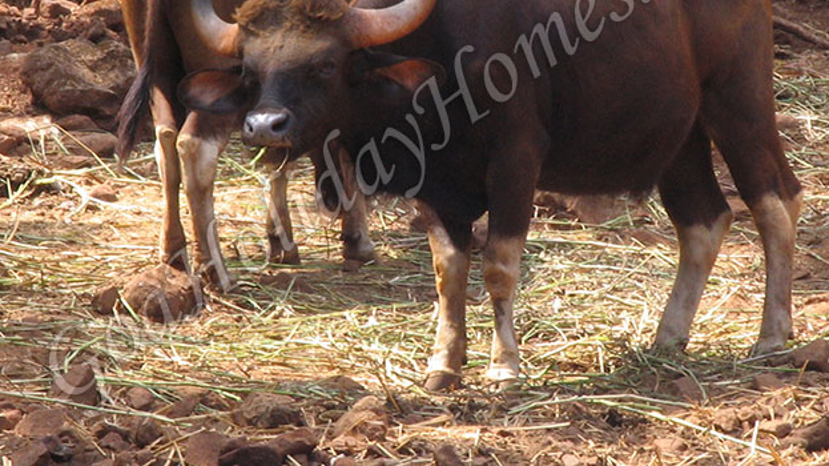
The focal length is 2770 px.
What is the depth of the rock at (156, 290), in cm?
1233.6
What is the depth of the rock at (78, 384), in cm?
986.7
